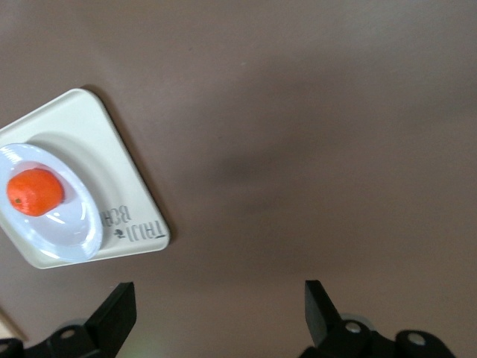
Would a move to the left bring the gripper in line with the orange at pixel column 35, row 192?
yes
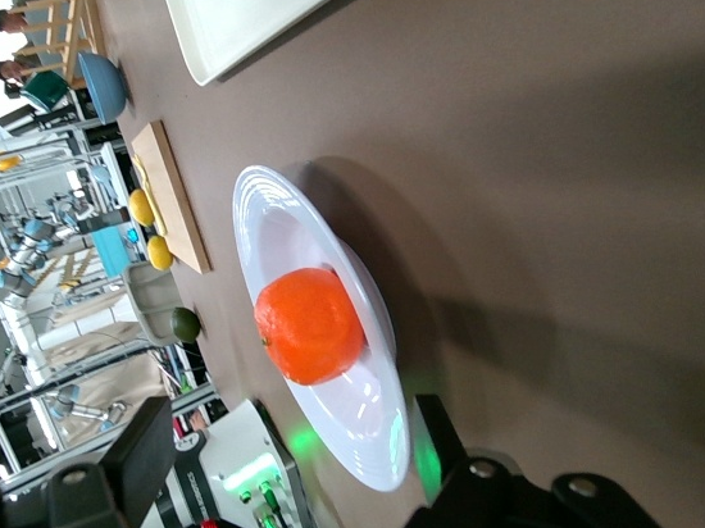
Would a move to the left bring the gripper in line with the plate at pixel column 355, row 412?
no
